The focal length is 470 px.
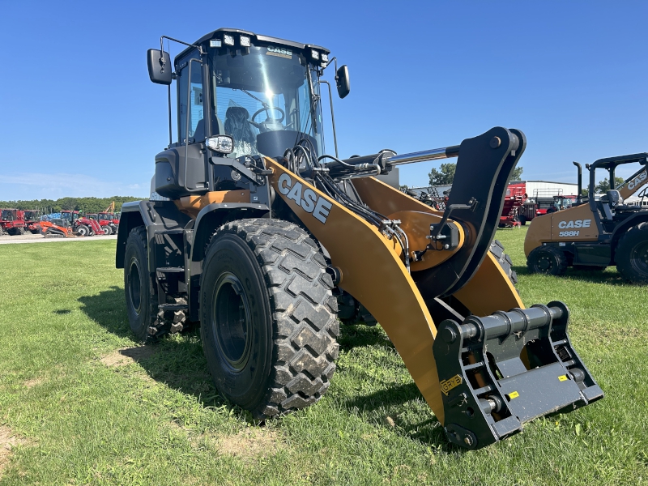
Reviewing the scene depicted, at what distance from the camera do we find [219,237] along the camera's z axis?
3.50m

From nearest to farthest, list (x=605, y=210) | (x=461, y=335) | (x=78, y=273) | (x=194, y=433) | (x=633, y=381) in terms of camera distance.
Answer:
(x=461, y=335) < (x=194, y=433) < (x=633, y=381) < (x=605, y=210) < (x=78, y=273)

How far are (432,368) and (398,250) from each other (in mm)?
844

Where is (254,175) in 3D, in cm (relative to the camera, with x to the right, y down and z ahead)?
(-58, -57, 391)

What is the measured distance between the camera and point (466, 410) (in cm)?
239

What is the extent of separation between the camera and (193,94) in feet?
16.1

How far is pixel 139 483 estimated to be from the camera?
2463 millimetres

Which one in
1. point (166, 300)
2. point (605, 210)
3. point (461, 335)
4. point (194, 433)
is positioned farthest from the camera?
point (605, 210)

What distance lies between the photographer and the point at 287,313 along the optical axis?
281cm

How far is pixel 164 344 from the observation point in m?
5.12

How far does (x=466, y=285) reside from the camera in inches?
138

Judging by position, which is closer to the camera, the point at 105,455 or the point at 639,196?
the point at 105,455

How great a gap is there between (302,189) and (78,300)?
6.61 meters

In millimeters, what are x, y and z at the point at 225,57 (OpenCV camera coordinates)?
(-976, -1836, 4641)

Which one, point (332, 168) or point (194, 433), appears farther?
point (332, 168)

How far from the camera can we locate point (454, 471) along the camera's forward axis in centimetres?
239

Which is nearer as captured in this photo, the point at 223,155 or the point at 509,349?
the point at 509,349

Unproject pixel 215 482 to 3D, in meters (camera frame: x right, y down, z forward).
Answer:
(-0.57, 1.25, 2.45)

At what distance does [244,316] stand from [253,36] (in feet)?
9.13

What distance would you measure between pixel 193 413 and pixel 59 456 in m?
0.82

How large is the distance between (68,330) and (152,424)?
11.7 ft

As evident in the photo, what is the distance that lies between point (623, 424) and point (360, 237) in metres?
1.95

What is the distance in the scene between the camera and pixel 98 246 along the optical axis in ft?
84.4
